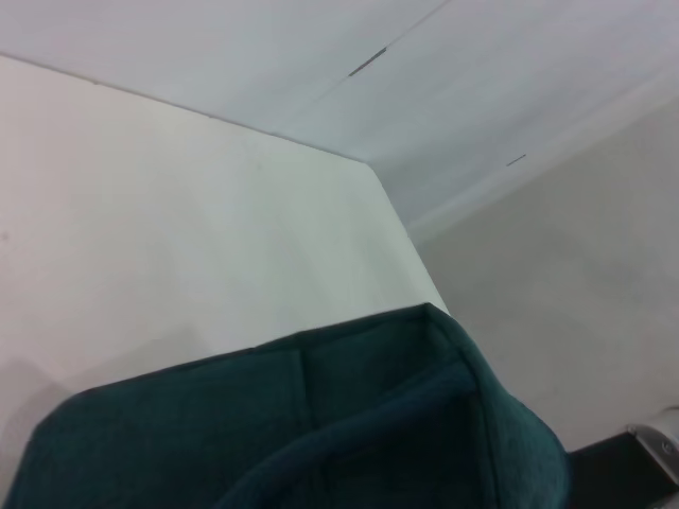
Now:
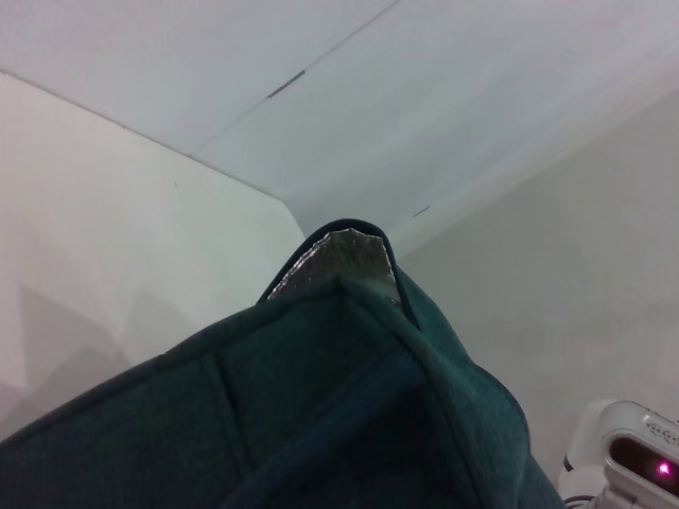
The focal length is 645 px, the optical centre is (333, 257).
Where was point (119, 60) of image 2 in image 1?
[202, 62]
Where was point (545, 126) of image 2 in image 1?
[657, 69]
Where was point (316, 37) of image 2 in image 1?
[397, 17]
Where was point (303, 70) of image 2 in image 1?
[385, 47]
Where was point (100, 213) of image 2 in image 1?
[186, 213]
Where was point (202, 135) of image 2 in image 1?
[284, 115]
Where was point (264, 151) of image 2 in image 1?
[347, 122]
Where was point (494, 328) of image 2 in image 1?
[591, 275]
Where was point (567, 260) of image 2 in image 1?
[676, 206]
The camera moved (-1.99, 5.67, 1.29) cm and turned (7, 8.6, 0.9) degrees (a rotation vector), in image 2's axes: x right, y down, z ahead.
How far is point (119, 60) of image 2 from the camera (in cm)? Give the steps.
Same point in image 1: (202, 62)
Lens distortion: small
Corrected for the turn = (202, 62) rotated by (-7, -8.6, -0.9) degrees = (100, 142)
Parallax in y = 142 - 60 = 82 px
Pixels from centre = 142 - 257 = -115 px
Depth = (focal length · move down - pixels from centre · move ahead) / parallax = (645 · 5.67 - (-115) · 1.29) / 82 = (3657.15 - (-148.35)) / 82 = 3805.5 / 82 = 46.4 cm
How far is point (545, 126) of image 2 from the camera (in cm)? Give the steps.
Same point in image 1: (657, 69)
Lens distortion: small
Corrected for the turn = (657, 69) rotated by (-7, -8.6, -0.9) degrees = (535, 157)
Parallax in y = 157 - 126 = 31 px
Pixels from centre = 157 - 257 = -100 px
Depth = (focal length · move down - pixels from centre · move ahead) / parallax = (645 · 5.67 - (-100) · 1.29) / 31 = (3657.15 - (-129)) / 31 = 3786.15 / 31 = 122.1 cm
